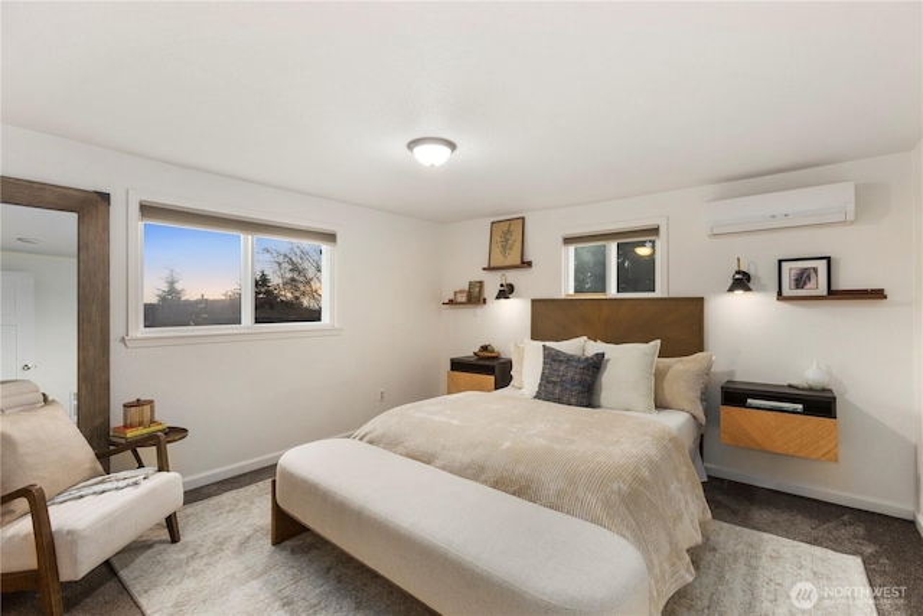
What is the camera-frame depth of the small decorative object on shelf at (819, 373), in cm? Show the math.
Edges: (816, 359), (816, 389)
True span across the view ≈ 20.8 cm
Span in the image = 389 − 359 = 30 px
Focal length ≈ 430 px
Distance = focal length × true span / span in the image = 430 × 20.8 / 30 = 298.1 cm
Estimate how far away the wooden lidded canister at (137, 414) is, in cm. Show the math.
Edges: (122, 412), (155, 412)
True span across the view ≈ 21.0 cm
Span in the image = 155 − 122 = 33 px
Distance = focal length × true span / span in the image = 430 × 21.0 / 33 = 273.6 cm
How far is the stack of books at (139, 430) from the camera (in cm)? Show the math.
Edges: (111, 435), (166, 425)
True span across the view ≈ 35.8 cm
Span in the image = √((166 − 111)² + (435 − 425)²) = 56 px
Distance = focal length × true span / span in the image = 430 × 35.8 / 56 = 274.9 cm
